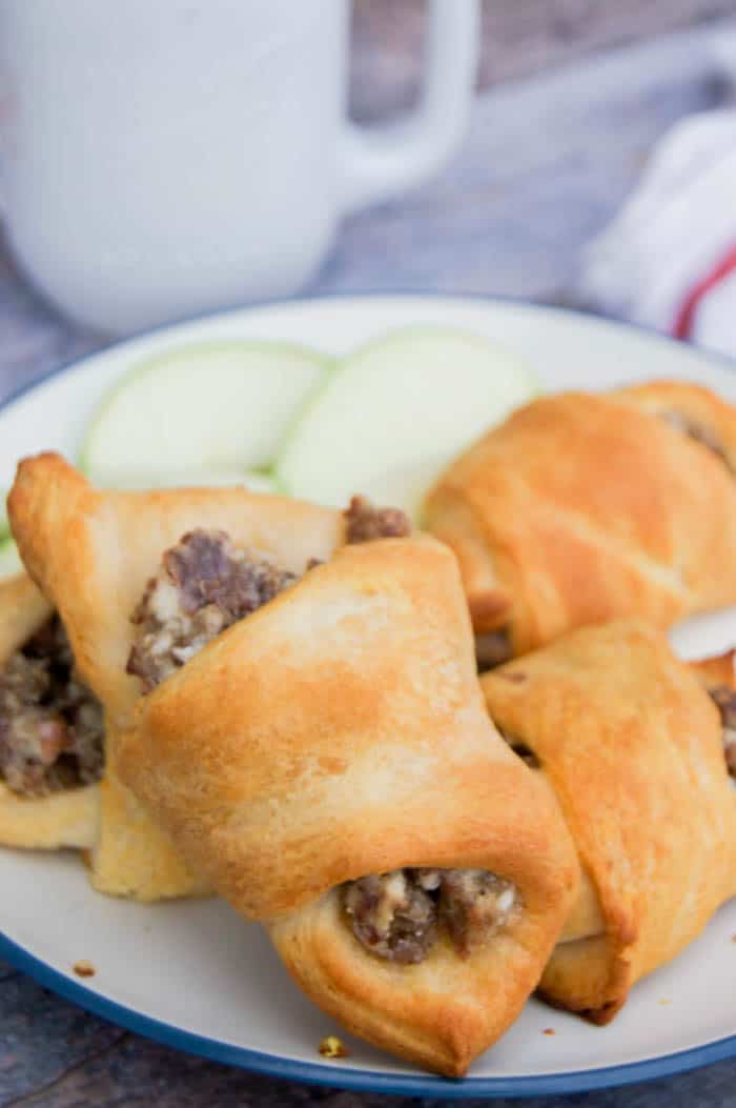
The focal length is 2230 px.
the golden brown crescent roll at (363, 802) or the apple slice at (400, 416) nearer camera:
the golden brown crescent roll
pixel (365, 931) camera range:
0.37 metres
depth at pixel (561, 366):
0.55 metres
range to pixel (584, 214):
0.68 metres
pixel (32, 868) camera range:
0.41 metres
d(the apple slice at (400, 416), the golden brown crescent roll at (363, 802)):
0.17 metres
